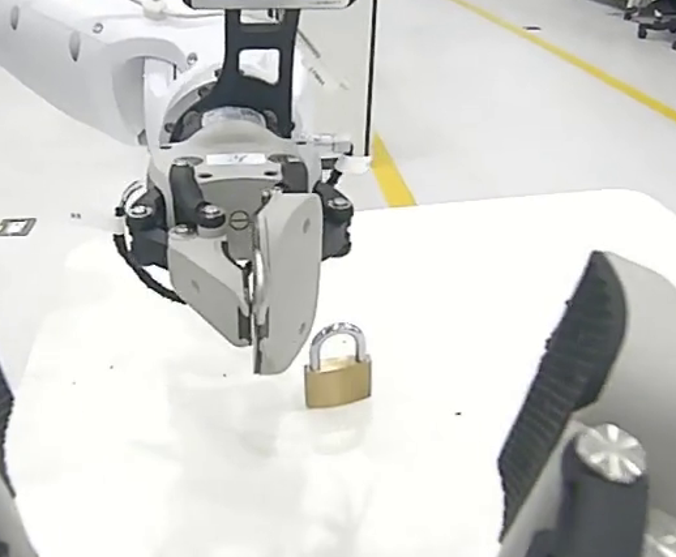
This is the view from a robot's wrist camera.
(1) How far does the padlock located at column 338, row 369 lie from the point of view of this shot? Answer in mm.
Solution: around 412mm
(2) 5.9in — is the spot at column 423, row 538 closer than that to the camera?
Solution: no
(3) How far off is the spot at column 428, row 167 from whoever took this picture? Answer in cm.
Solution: around 262.3cm
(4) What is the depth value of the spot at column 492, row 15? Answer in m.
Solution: around 4.854m
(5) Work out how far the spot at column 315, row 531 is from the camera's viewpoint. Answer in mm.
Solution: around 345mm
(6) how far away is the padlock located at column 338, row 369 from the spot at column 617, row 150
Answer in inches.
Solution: around 107.0in
